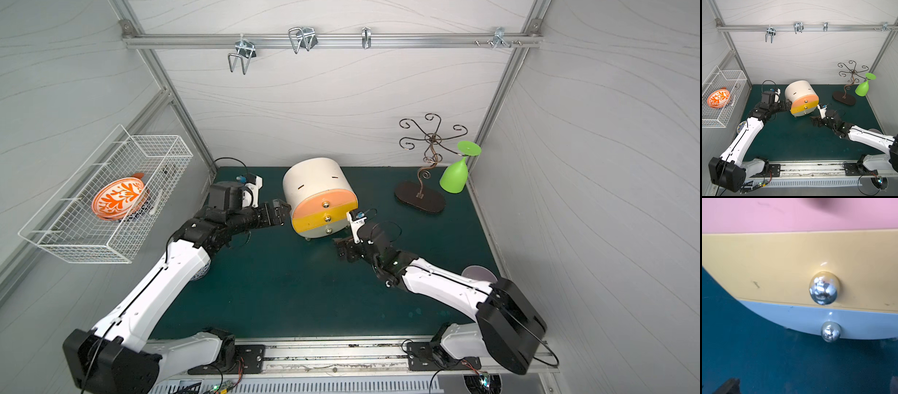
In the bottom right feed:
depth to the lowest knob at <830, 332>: 14.9 cm
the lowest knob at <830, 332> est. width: 1.8 cm
